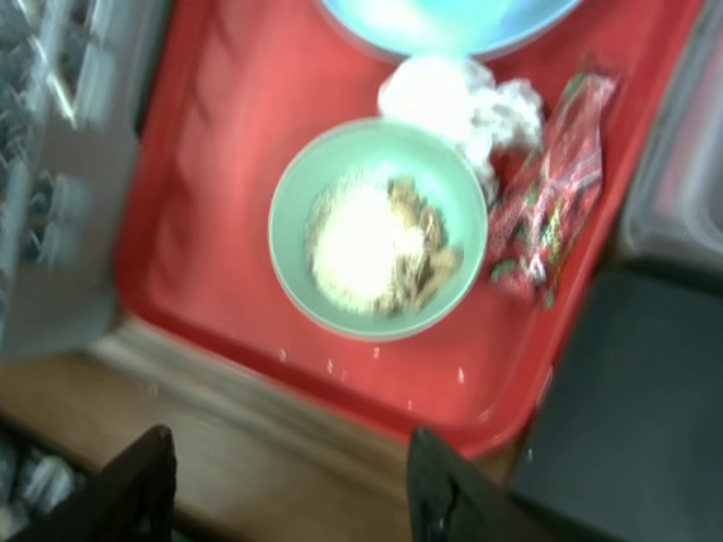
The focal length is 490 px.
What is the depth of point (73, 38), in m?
0.284
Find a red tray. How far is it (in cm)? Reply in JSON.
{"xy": [267, 77], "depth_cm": 33.4}
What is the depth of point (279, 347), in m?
0.340
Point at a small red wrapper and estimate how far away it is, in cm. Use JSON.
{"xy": [552, 194], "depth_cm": 27.7}
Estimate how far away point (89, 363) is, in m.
0.395
